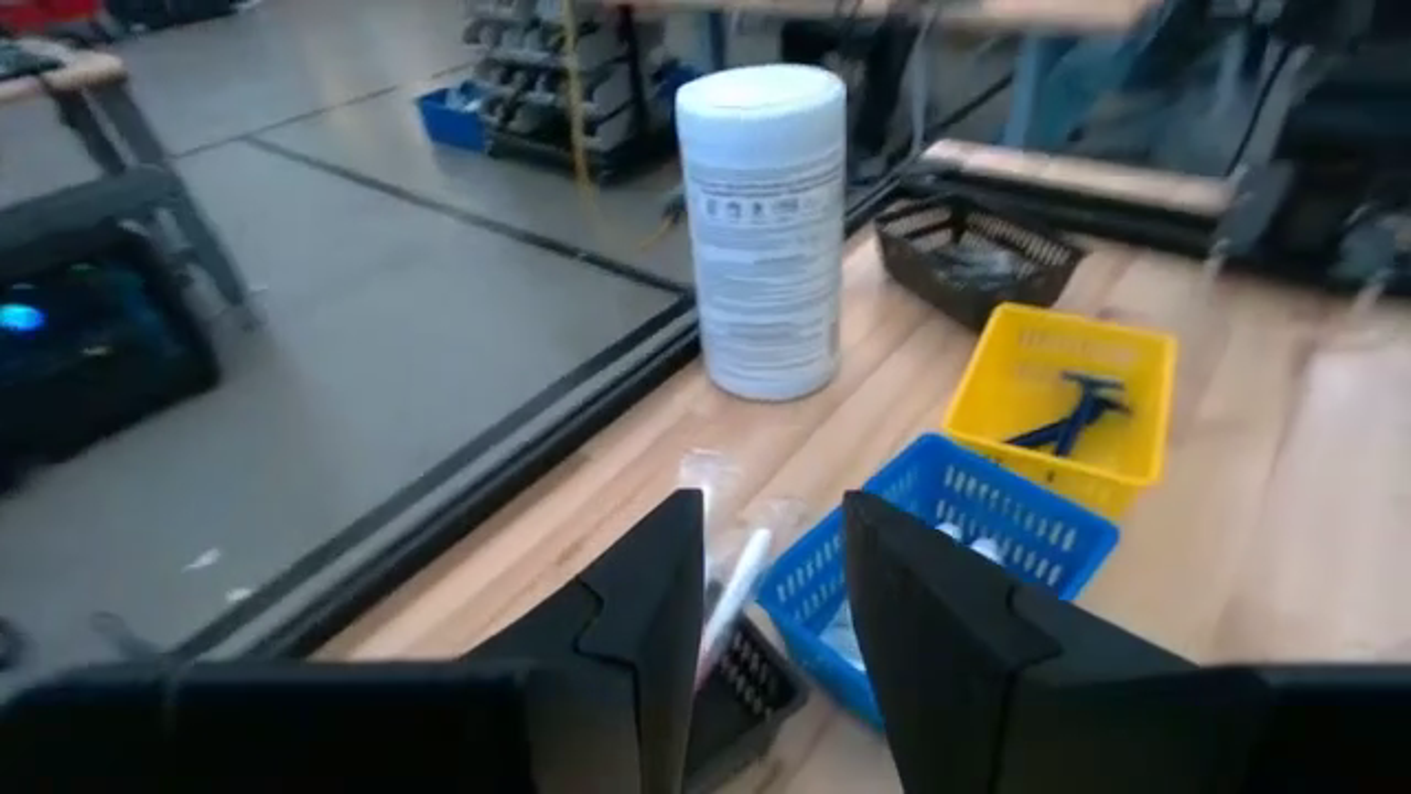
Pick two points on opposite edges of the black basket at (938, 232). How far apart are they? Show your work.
Physical size ~ 16.8 cm
Edge pixels: (891, 210), (1051, 303)
Apparent size = sqrt((1051 - 891)**2 + (303 - 210)**2) = 185 px
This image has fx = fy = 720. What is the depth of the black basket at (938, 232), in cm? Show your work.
Depth = focal length * physical size / apparent size = 720 * 16.8 / 185 = 65.4 cm
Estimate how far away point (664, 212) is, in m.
2.77
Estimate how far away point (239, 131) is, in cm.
373.2
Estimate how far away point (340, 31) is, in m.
4.61
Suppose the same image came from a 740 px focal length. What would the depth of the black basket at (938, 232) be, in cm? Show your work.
Depth = focal length * physical size / apparent size = 740 * 16.8 / 185 = 67.2 cm
